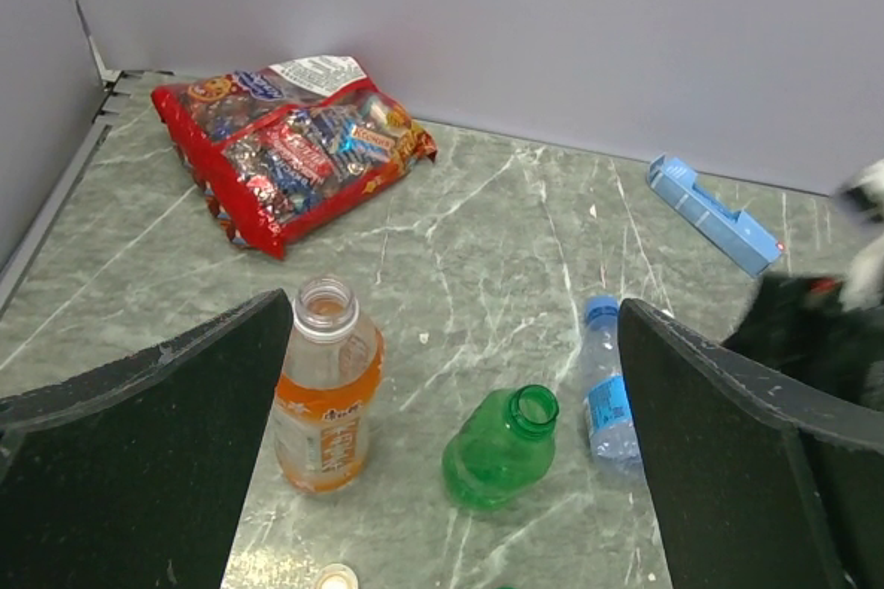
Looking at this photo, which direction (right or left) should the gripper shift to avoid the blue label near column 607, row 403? Left.
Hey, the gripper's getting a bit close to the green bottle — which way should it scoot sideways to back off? Left.
